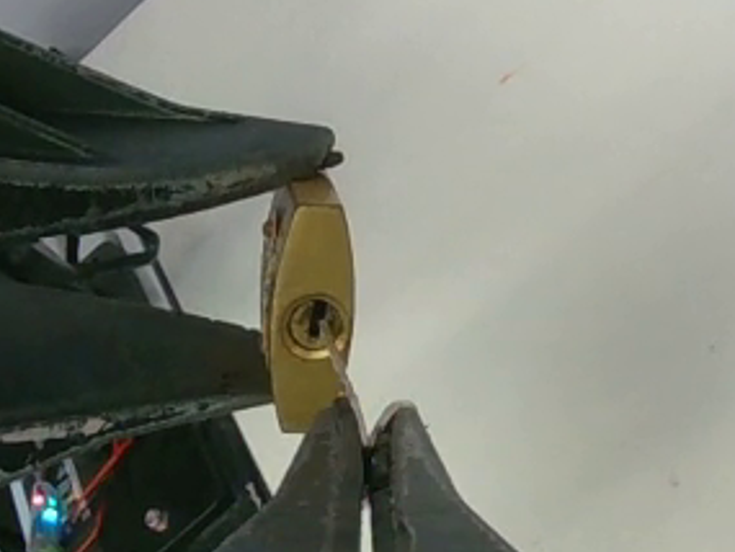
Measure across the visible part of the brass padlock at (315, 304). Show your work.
Actual size: about 1.4 cm
Endpoints: (261, 304), (352, 304)
Size in the image = 352 - 261 = 91 px
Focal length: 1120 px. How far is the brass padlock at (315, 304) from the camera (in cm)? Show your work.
Distance from the camera = focal length * actual size / size in the image = 1120 * 1.4 / 91 = 17.2 cm
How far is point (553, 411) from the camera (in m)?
0.45
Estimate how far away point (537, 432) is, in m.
0.45
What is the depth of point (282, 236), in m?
0.17
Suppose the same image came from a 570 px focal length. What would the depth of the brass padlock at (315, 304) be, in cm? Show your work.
Distance from the camera = focal length * actual size / size in the image = 570 * 1.4 / 91 = 8.8 cm
